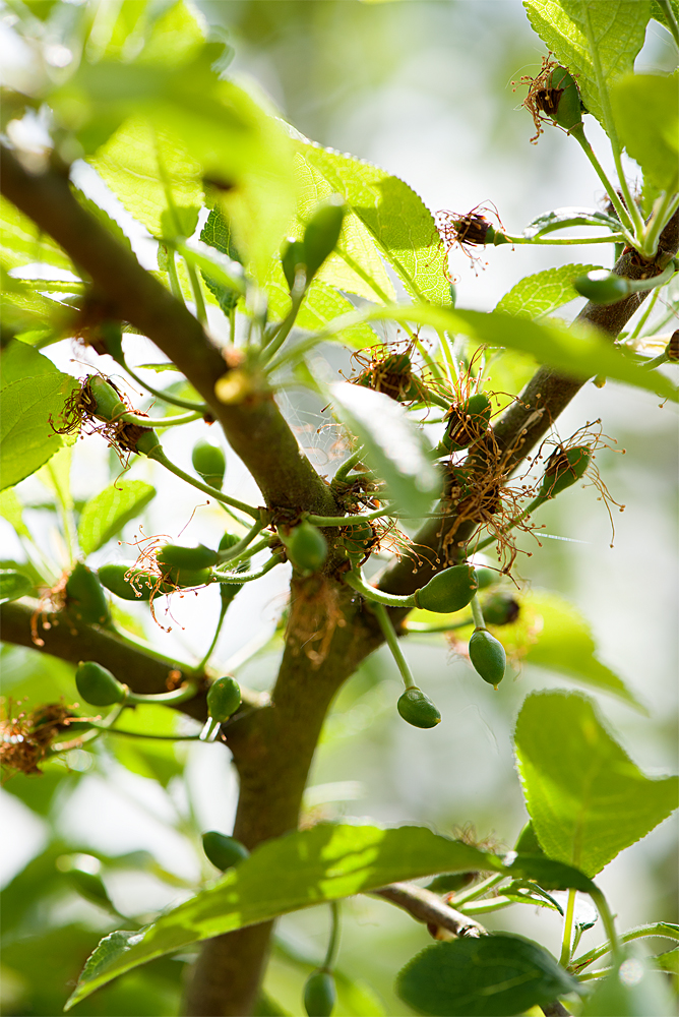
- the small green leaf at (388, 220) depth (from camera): 22 cm
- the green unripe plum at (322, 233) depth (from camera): 18 cm
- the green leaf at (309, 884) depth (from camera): 18 cm
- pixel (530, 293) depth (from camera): 24 cm
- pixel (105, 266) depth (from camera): 16 cm
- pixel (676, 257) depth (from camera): 23 cm
